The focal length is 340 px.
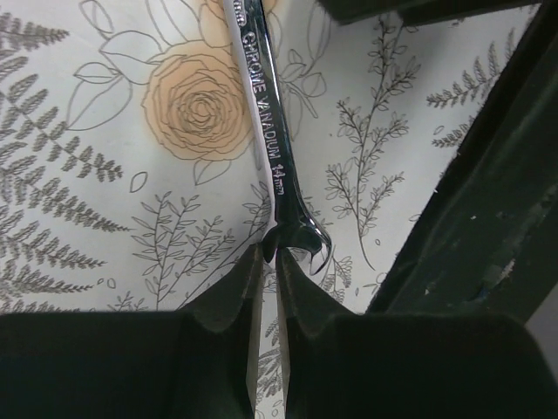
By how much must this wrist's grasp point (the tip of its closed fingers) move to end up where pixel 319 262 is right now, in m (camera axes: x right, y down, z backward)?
(0.023, 0.005, -0.009)

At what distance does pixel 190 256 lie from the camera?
143 mm

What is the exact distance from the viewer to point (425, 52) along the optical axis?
13.1cm

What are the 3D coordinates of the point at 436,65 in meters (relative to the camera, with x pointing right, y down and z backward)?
(0.065, -0.059, -0.135)

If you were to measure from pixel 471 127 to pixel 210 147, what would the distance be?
0.125 meters

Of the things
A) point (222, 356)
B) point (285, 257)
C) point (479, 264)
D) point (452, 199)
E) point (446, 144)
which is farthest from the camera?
point (479, 264)

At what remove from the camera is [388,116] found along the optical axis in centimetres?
13.9

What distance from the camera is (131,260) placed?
0.450 ft

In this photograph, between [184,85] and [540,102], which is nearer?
[184,85]

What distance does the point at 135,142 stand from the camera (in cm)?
11.8

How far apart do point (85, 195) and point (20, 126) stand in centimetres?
2.9

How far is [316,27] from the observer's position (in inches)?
4.61

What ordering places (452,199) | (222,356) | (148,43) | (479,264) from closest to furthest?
(222,356)
(148,43)
(452,199)
(479,264)

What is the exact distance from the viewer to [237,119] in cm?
12.4

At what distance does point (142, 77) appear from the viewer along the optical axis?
0.110m

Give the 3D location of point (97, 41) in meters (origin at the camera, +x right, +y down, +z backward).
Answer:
(-0.053, -0.052, -0.103)

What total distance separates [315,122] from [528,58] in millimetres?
105

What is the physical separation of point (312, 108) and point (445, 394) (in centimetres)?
11.5

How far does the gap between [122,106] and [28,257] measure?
0.067m

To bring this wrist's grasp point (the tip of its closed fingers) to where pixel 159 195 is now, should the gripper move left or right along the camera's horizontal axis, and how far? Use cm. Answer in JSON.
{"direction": "left", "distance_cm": 4.1}

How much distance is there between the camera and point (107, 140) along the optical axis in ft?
0.379

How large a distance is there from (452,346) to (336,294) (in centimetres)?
14.8

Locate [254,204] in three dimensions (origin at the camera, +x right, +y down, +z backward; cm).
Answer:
(-0.7, -0.3, -14.1)

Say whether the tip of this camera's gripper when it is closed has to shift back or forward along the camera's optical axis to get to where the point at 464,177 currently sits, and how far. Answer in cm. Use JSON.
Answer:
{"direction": "forward", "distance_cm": 2.3}

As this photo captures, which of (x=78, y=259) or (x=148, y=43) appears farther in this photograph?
(x=78, y=259)

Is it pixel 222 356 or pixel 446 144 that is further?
pixel 446 144

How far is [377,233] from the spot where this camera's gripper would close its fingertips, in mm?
55
